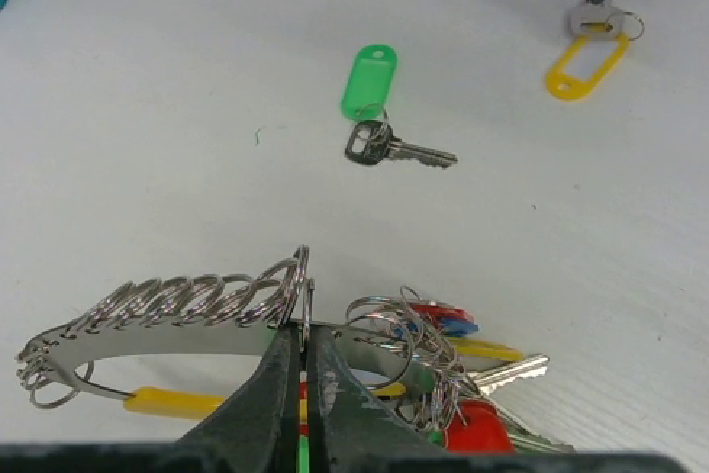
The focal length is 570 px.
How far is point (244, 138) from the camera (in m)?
0.286
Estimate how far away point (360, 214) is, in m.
0.258
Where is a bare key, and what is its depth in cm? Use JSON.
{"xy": [373, 135], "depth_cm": 27.1}
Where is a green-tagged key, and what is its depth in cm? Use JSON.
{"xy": [377, 60], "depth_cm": 28.8}
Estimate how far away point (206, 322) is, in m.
0.163
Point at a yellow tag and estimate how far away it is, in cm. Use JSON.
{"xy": [563, 84], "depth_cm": 26.5}
